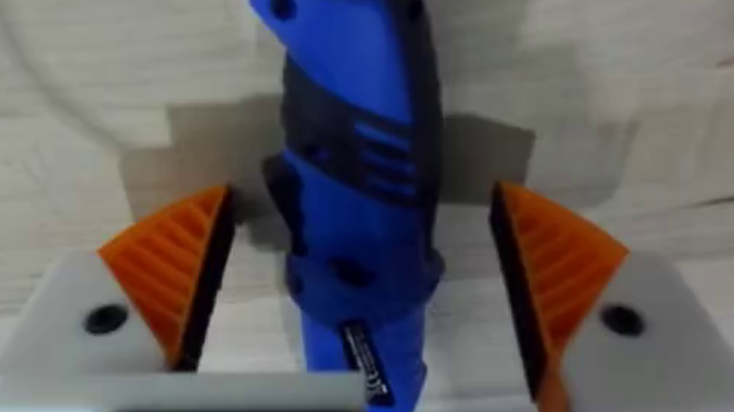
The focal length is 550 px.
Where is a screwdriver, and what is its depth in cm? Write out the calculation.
Pixel: (355, 196)
Edges: (272, 196), (441, 183)
Size in pixels = sqrt((441 - 272)**2 + (196 - 183)**2) = 169 px
Real size ~ 5.2 cm
Depth = focal length * real size / size in pixels = 550 * 5.2 / 169 = 16.9 cm
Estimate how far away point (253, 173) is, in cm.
19.6
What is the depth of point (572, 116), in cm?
19.4
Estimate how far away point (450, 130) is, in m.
0.193
